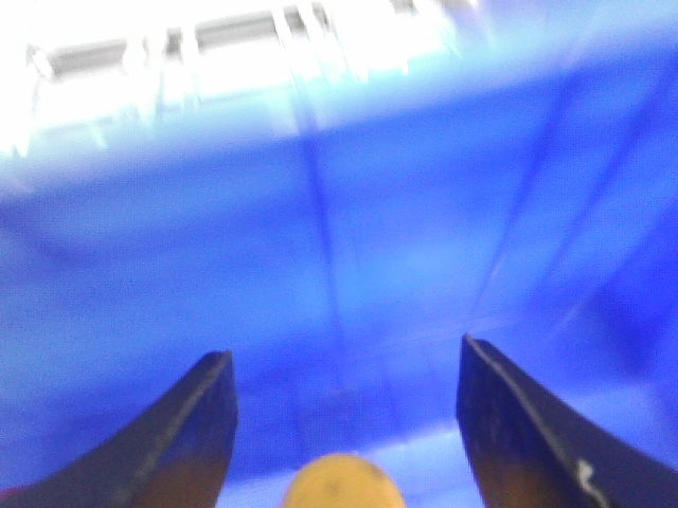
How far is the point at column 45, row 383 from where the picture was taken? Give it in millimeters.
Answer: 217 millimeters
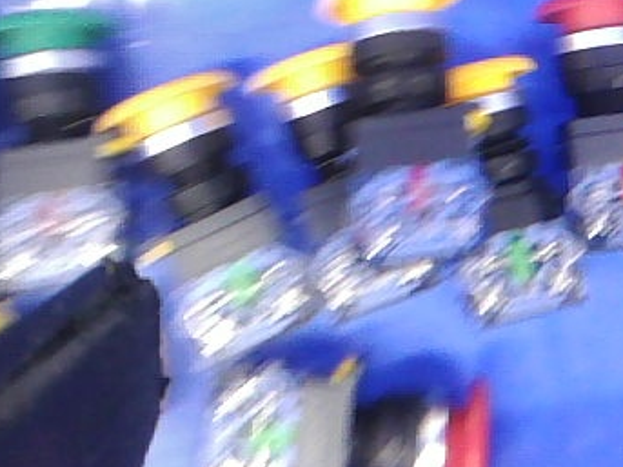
How far is the point at column 260, row 440 from where the picture was taken? Give it in millimeters.
Answer: 255 millimeters
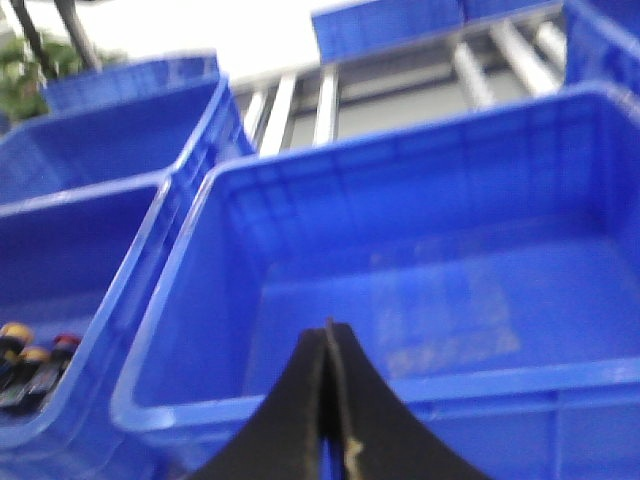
How far is the point at column 108, row 221 from where the picture was taken? Give it in millimeters.
Answer: 619 millimeters
